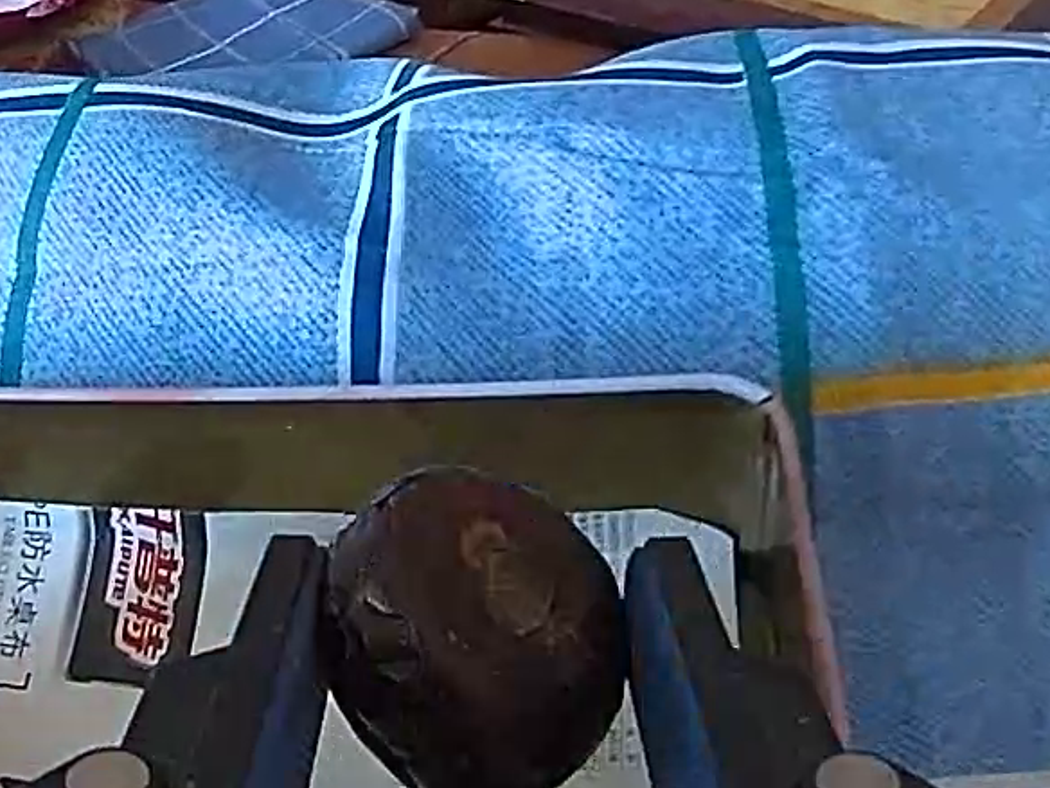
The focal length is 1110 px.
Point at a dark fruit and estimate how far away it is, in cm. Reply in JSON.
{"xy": [471, 637], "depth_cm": 10.9}
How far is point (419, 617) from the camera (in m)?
0.109
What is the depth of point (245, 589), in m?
0.192
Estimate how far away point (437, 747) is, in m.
0.107
